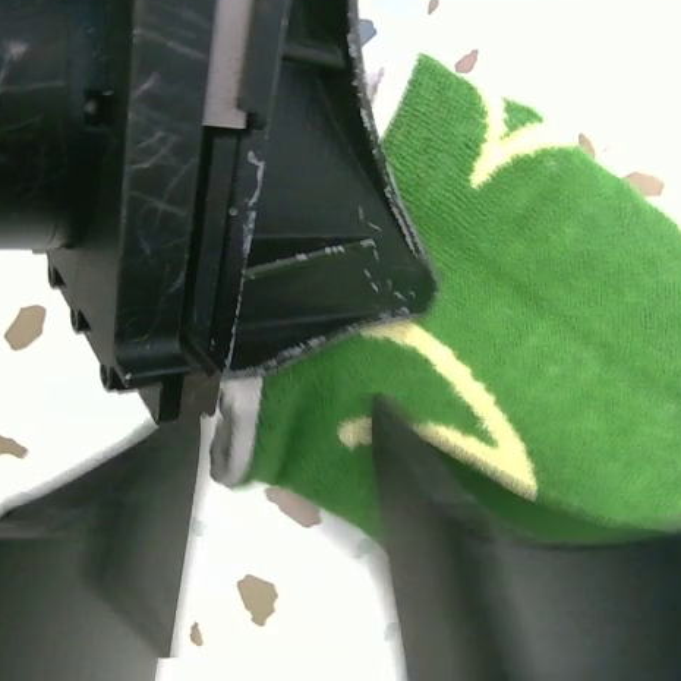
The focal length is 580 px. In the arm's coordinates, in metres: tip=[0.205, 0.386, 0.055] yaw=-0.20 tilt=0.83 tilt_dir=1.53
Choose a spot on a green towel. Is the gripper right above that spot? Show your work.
Green towel: pixel (573, 366)
Going straight down, the gripper lands at: (297, 395)
Gap right in the picture ~ 0.079 m
Gap up in the picture ~ 0.009 m
Picture right, in the arm's axes = (cos(yaw), sin(yaw)) = (cos(-0.20), sin(-0.20)) = (0.980, -0.199)
Picture up, in the arm's axes = (-sin(yaw), cos(yaw)) = (0.199, 0.980)
Move = gap right * picture right + gap up * picture up = 0.079 * (0.980, -0.199) + 0.009 * (0.199, 0.980) = (0.079, -0.007) m
Target = tip + move = (0.205, 0.386) + (0.079, -0.007) = (0.284, 0.379) m
Length of the move = sqrt(0.079**2 + (-0.007)**2) = 0.079 m
Lined up (within 0.02 m)? 0.079 >= 0.02, so no
